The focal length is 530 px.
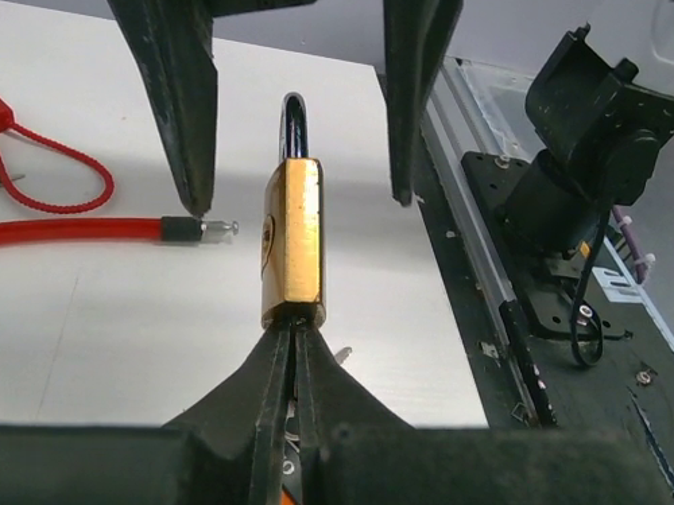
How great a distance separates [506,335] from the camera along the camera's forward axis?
1.209ft

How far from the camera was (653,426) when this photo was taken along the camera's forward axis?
326mm

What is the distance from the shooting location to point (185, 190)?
14.1cm

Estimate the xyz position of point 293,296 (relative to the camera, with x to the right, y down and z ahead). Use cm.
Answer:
(-1.1, 1.1, 12.4)

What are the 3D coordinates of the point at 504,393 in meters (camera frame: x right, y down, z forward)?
(0.107, 0.091, 0.340)

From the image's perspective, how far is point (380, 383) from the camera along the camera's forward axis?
0.989 ft

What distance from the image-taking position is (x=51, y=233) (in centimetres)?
30.5

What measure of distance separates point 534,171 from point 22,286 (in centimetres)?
34.5

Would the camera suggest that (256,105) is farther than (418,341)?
Yes

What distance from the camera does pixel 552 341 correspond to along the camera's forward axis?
0.36 meters

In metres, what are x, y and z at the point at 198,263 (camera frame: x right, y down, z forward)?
(-0.087, 0.007, 0.326)

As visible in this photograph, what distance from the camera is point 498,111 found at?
1.894ft

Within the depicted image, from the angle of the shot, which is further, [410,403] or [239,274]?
[239,274]

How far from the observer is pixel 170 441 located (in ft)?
0.11

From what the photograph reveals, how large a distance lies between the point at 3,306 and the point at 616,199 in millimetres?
373

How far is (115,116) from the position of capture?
0.41 m

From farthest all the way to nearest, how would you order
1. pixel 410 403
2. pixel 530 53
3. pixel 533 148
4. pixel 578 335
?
1. pixel 530 53
2. pixel 533 148
3. pixel 578 335
4. pixel 410 403

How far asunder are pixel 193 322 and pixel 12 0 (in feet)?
1.53

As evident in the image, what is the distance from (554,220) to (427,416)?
0.585 feet

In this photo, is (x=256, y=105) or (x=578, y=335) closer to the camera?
(x=578, y=335)

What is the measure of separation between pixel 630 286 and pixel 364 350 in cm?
24.1

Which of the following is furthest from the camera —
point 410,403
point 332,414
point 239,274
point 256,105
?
point 256,105

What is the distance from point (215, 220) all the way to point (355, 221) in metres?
0.10
